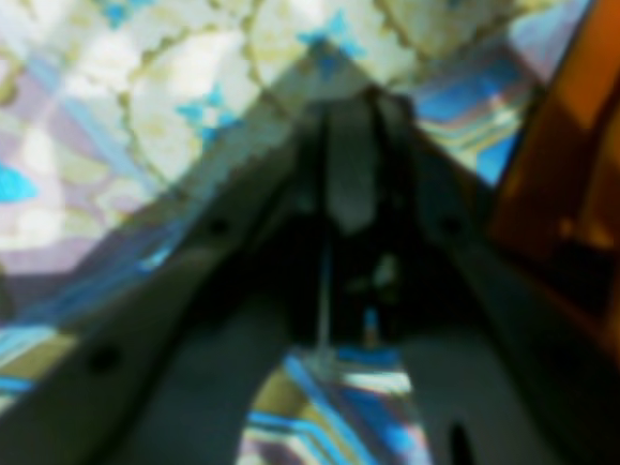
> In this image, is pixel (512, 65) over 6 cm away from the camera?
Yes.
> please estimate depth for pixel (514, 323)
7.0 cm.
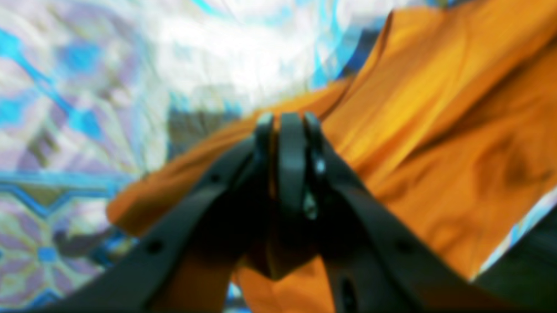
> In this image, is pixel (442, 157) over 10 cm away from the camera?
Yes.
> please estimate depth for pixel (451, 63)
16.3 cm.
